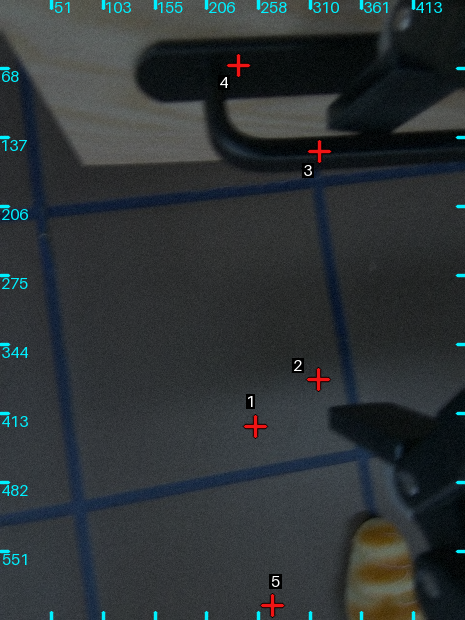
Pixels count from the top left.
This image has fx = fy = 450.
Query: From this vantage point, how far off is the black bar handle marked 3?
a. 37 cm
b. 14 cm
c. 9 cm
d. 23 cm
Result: b
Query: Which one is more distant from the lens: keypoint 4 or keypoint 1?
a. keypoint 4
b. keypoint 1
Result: b
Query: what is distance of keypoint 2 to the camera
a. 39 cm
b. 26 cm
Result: a
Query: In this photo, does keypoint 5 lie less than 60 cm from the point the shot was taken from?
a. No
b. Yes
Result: b
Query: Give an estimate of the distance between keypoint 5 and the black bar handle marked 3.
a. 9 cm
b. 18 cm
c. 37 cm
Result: c
